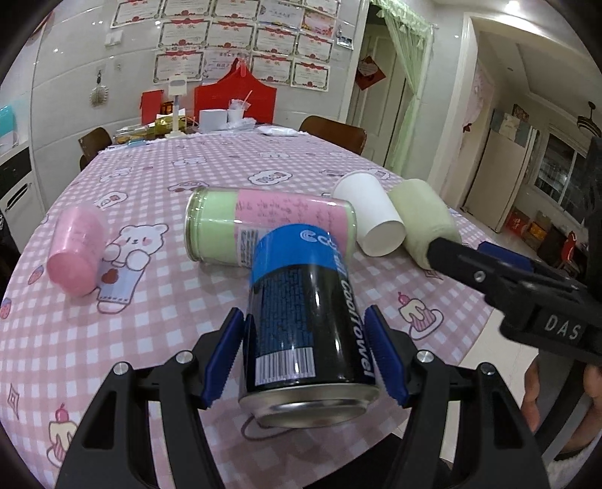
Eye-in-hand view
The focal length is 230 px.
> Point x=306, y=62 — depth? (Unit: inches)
43.2
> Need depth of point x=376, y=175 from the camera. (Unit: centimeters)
52.8
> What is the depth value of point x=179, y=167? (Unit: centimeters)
39.7
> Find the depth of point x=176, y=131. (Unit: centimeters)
64.1
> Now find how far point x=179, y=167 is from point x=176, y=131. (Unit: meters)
0.397
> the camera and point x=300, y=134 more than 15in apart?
yes
